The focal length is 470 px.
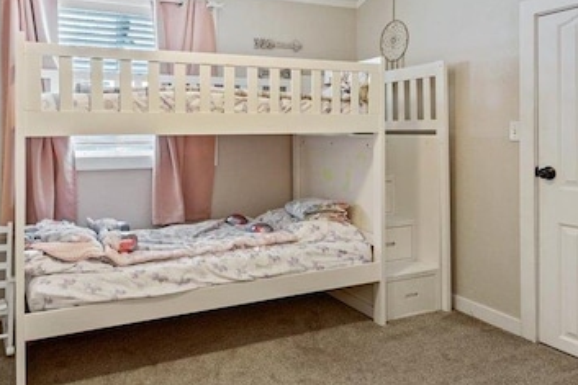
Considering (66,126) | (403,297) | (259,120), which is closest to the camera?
(66,126)

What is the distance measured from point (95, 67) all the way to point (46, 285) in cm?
104

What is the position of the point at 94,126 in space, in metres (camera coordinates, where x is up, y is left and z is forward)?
(0.31, 0.93, 2.13)

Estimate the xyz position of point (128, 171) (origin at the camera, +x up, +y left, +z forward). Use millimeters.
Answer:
(160, 1182, 3332)

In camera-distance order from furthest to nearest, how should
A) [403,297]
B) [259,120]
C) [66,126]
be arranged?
[403,297] → [259,120] → [66,126]

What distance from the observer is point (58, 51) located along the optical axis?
203 centimetres

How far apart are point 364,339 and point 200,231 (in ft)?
4.07

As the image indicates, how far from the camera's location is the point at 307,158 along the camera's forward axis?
150 inches

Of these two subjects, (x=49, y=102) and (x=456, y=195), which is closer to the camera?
(x=49, y=102)

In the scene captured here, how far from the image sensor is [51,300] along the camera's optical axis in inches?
82.9

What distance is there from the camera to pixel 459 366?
260 centimetres

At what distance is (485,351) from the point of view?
2783 mm

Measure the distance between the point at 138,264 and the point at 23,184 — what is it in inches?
26.6

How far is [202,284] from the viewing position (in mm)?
2459

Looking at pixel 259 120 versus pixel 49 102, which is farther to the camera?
pixel 259 120

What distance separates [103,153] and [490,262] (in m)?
2.69

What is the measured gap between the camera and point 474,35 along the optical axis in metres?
3.16

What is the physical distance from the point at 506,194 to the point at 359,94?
110cm

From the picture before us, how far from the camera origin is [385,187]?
3.32 m

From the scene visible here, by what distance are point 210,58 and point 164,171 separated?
1250mm

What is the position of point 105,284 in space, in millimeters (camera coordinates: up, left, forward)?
(-439, 892, 2224)

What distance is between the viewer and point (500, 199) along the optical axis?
10.2 ft

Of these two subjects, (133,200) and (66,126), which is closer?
(66,126)
